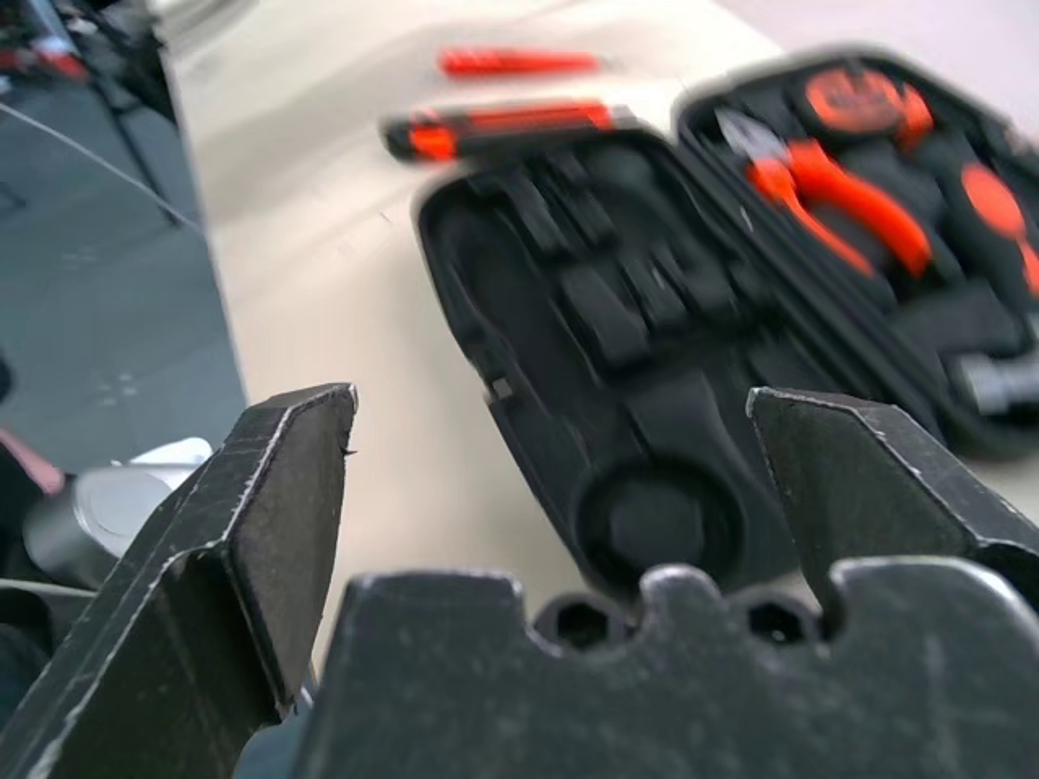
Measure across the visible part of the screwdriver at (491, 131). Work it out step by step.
True span ~ 14.1 cm
Edges: (384, 138), (617, 124)
Apparent span = sqrt((617 - 384)**2 + (138 - 124)**2) = 233 px
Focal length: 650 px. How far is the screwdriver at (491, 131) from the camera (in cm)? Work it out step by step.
Distance from the camera = focal length * true span / apparent span = 650 * 14.1 / 233 = 39.3 cm
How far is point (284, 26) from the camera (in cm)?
54.0
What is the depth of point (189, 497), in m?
0.063
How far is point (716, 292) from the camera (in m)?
0.281
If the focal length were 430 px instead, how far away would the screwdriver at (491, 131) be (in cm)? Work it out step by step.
Distance from the camera = focal length * true span / apparent span = 430 * 14.1 / 233 = 26.0 cm
